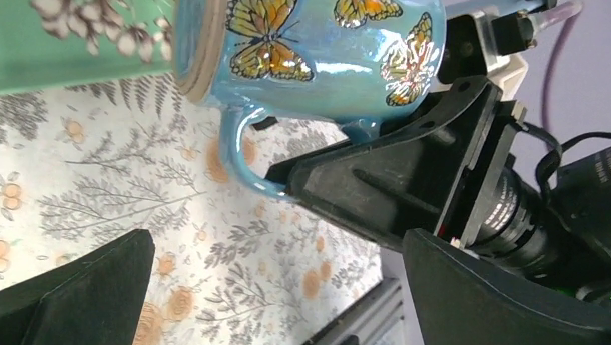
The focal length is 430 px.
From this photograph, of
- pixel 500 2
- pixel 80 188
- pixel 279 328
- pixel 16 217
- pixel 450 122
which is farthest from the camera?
pixel 279 328

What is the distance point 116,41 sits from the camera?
0.33 meters

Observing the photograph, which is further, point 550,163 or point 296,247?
point 296,247

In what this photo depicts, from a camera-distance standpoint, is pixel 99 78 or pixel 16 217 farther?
pixel 99 78

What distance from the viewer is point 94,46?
1.022ft

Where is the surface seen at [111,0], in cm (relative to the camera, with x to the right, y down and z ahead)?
(-15.0, -13.3, 32.6)

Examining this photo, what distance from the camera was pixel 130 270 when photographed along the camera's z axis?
12.4 centimetres

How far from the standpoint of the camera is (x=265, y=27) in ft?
0.55

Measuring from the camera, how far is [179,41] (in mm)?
189

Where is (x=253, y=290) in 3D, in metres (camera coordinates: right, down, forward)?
(-0.055, 0.126, 0.455)

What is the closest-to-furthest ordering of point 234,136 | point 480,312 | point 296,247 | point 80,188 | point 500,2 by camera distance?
point 480,312
point 234,136
point 80,188
point 500,2
point 296,247

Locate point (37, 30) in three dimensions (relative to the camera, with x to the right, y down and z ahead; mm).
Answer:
(-178, -94, 276)

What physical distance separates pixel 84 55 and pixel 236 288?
0.26 meters

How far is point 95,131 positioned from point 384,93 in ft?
0.72

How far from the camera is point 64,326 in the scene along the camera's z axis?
86 millimetres

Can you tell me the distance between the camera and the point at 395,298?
0.80 meters

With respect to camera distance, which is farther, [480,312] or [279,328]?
[279,328]

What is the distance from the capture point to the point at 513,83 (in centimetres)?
26.9

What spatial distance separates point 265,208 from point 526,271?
276 millimetres

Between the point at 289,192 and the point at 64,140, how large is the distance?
188mm

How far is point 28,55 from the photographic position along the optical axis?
0.27m

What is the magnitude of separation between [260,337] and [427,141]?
324 mm

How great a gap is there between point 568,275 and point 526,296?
9.04 inches
